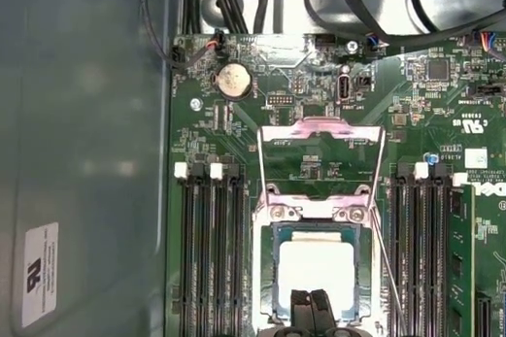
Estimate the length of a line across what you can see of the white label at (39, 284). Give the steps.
Actual size: about 3.0 cm
Endpoints: (38, 319), (43, 225)
Size in the image = sqrt((43 - 38)^2 + (319 - 225)^2) = 94 px
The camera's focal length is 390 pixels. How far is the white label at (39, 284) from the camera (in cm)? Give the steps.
Depth = focal length * actual size / size in the image = 390 * 3.0 / 94 = 12.4 cm
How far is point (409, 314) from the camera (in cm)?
22.3
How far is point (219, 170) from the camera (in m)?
0.216
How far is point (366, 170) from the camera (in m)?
0.230
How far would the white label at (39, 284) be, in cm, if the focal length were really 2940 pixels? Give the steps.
Depth = focal length * actual size / size in the image = 2940 * 3.0 / 94 = 93.8 cm
